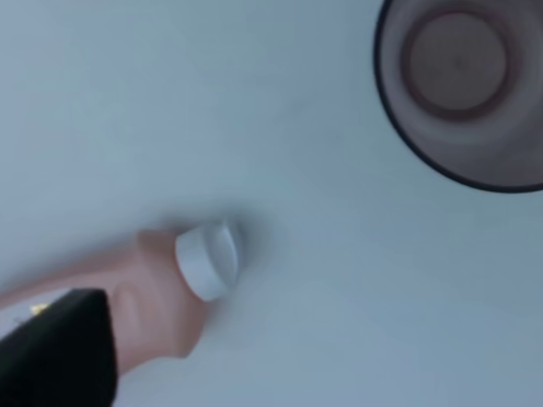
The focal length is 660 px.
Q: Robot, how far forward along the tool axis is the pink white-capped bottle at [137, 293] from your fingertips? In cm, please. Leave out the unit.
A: 10.7
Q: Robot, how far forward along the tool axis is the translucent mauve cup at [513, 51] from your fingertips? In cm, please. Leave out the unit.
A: 15.9
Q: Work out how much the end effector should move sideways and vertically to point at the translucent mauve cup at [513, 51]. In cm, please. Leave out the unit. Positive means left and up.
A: [-6.4, +0.9]
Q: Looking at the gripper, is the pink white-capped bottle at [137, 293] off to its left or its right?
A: left
